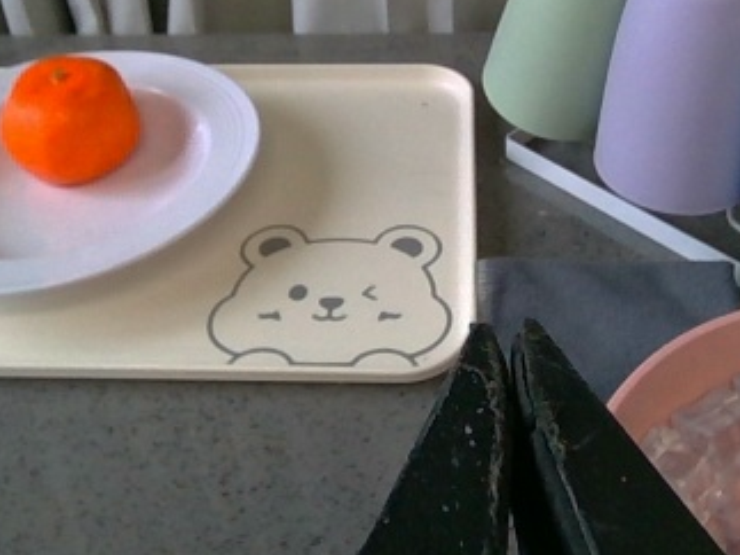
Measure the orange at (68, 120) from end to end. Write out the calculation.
Physical size ~ 7.2 cm
Opposite edges: (1, 120), (138, 120)
Size in pixels = 138 - 1 = 137 px
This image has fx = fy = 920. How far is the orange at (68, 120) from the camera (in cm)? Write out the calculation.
Distance from the camera = focal length * physical size / size in pixels = 920 * 7.2 / 137 = 48.4 cm
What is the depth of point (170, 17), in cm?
69.4
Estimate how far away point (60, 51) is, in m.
0.68
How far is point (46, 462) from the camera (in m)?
0.37
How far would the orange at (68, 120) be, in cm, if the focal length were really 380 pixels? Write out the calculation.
Distance from the camera = focal length * physical size / size in pixels = 380 * 7.2 / 137 = 20.0 cm
